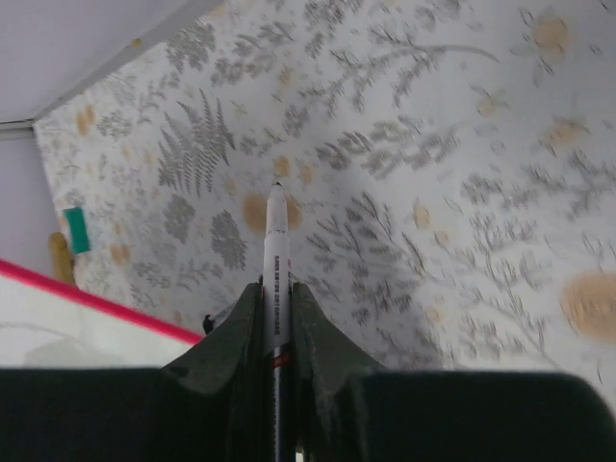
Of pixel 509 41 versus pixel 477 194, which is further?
pixel 477 194

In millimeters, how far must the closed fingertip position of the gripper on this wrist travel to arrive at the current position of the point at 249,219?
247

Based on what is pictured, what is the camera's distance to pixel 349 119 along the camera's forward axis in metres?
0.290

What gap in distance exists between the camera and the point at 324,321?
10.1cm

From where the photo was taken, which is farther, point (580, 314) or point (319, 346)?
point (580, 314)

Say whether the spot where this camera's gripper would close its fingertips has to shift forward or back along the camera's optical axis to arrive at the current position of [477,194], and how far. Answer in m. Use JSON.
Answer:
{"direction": "forward", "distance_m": 0.097}

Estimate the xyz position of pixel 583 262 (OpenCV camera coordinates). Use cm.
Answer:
(14.0, 1.6, 22.0)

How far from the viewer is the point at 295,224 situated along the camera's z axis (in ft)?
1.152

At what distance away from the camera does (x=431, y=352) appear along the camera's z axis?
11.57 inches

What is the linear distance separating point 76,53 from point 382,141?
1.286 feet

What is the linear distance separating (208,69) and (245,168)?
97 mm

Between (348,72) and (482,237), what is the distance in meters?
0.136

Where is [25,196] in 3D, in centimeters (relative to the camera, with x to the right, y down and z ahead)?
(-58.2, -7.1, 81.5)

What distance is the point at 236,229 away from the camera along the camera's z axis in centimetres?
40.7

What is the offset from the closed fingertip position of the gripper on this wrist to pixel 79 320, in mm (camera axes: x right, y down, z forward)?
(-101, 24, 46)

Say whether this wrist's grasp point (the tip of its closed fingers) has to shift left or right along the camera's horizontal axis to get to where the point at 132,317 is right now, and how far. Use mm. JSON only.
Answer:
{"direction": "left", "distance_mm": 74}

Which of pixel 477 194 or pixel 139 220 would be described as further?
pixel 139 220

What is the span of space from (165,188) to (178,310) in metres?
0.164

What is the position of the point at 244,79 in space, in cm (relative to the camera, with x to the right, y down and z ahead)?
(-5.3, -12.7, 34.7)

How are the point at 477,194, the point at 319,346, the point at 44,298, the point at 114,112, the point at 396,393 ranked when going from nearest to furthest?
the point at 396,393, the point at 319,346, the point at 44,298, the point at 477,194, the point at 114,112

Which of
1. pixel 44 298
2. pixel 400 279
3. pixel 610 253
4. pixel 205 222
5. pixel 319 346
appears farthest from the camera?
pixel 205 222

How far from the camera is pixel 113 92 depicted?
505 mm

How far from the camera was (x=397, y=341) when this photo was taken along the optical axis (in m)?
0.311

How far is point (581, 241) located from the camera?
21.8 cm

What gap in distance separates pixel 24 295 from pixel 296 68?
0.758ft

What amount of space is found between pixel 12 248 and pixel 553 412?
3.233ft

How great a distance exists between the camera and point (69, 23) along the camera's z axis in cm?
37.6
